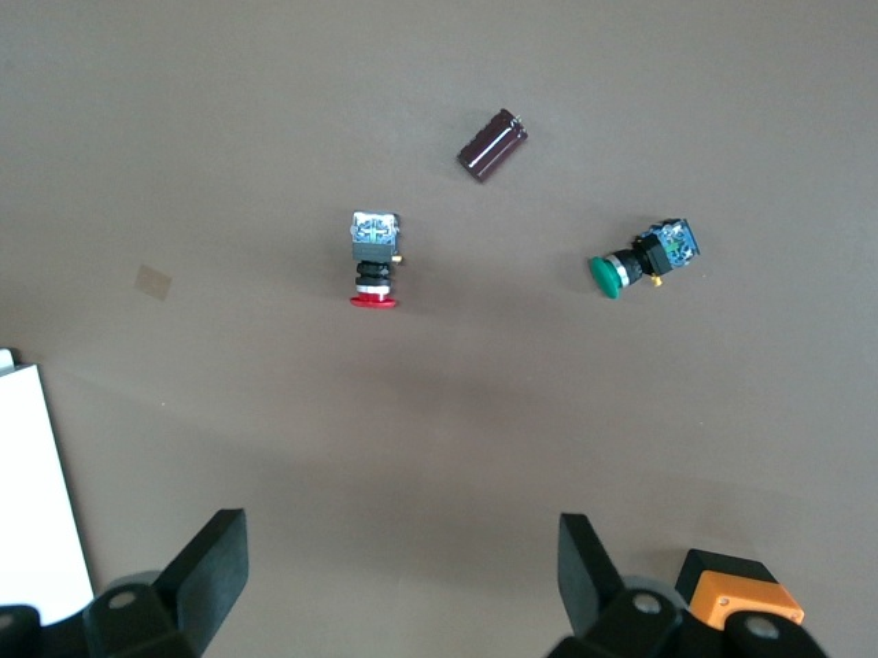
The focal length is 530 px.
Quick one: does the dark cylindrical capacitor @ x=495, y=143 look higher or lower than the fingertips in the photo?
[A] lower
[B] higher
[B] higher
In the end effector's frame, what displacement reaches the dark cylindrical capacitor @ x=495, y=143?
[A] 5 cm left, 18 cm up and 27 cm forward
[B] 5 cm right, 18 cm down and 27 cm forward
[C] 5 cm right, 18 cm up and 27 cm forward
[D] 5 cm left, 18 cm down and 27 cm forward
[C] 5 cm right, 18 cm up and 27 cm forward
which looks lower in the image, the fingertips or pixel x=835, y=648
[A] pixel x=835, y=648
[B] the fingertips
[A] pixel x=835, y=648
